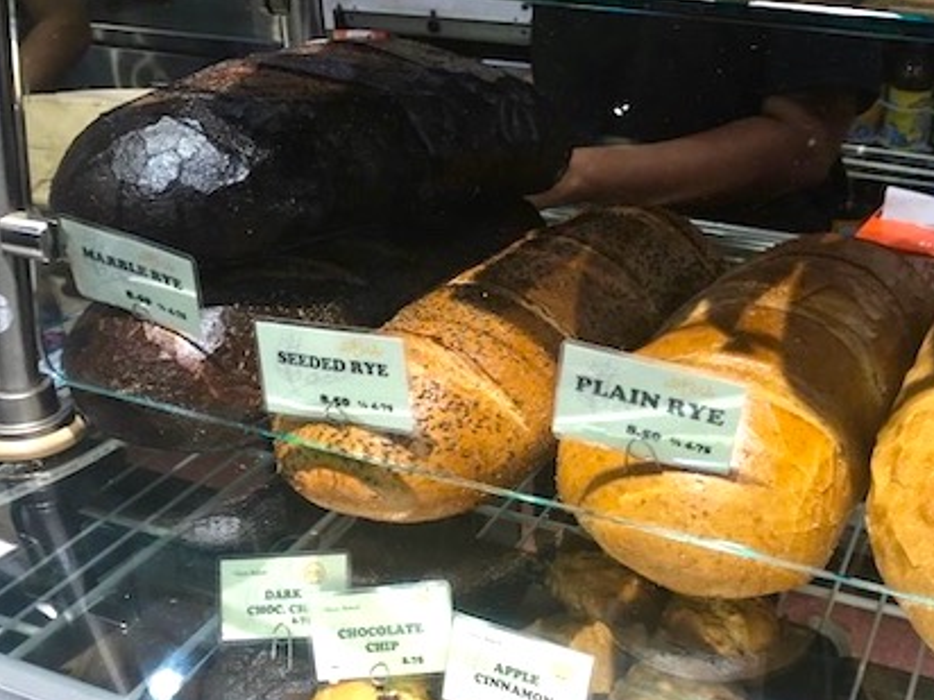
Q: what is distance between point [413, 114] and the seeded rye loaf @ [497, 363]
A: 191 mm
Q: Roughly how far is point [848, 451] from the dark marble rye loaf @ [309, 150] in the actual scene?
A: 326 mm
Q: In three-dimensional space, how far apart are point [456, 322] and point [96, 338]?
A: 190 mm
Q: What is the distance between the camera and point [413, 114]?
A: 1036 mm
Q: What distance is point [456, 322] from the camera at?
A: 933 mm
